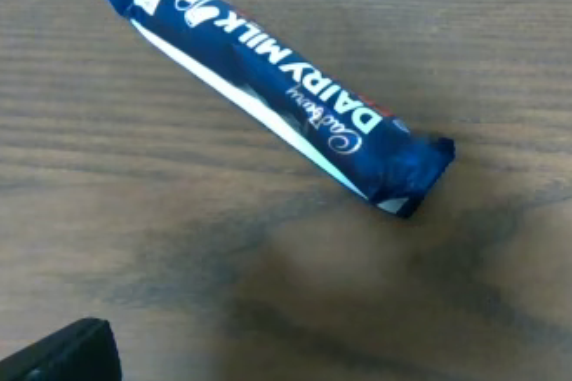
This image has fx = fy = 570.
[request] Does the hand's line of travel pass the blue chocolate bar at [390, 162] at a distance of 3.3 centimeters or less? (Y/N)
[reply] Y
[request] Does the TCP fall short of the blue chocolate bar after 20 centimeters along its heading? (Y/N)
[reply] N
